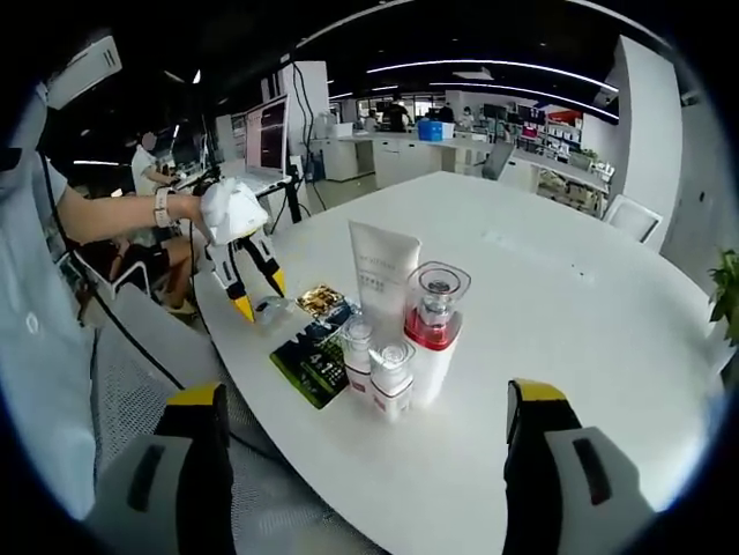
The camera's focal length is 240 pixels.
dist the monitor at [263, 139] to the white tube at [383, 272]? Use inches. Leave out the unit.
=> 27.0
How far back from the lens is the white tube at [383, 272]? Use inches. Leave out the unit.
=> 7.0
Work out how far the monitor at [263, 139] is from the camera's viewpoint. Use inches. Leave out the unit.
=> 24.1
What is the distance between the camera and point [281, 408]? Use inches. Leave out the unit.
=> 9.5
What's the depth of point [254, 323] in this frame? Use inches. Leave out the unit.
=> 14.0
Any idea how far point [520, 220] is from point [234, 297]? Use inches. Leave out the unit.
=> 28.8
